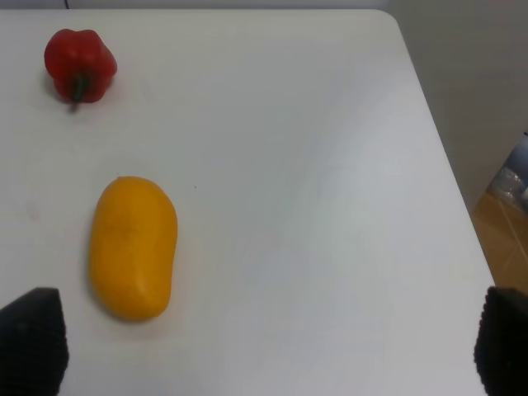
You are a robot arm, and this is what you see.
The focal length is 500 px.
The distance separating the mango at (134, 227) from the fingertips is 10.7 in.
